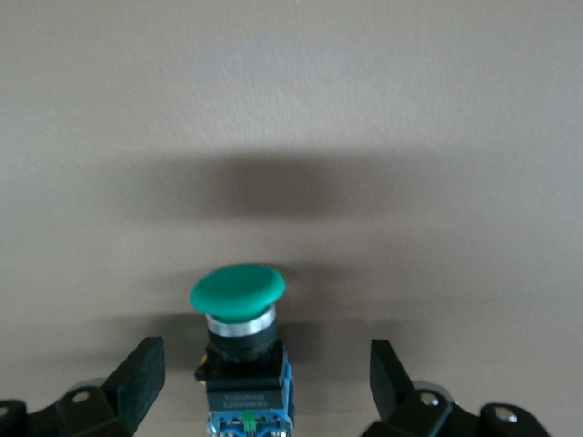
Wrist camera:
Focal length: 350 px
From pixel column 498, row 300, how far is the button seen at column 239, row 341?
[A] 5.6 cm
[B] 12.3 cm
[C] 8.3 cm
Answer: B
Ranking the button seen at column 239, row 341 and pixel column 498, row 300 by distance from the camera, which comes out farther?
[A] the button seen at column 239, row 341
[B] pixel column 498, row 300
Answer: B
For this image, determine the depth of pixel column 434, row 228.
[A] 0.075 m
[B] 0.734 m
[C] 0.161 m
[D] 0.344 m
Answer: C
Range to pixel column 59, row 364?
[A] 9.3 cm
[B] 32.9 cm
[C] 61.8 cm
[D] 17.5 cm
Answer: D
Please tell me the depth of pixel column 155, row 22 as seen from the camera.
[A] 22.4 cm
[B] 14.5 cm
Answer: B
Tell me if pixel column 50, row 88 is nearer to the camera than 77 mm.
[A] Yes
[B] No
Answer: B
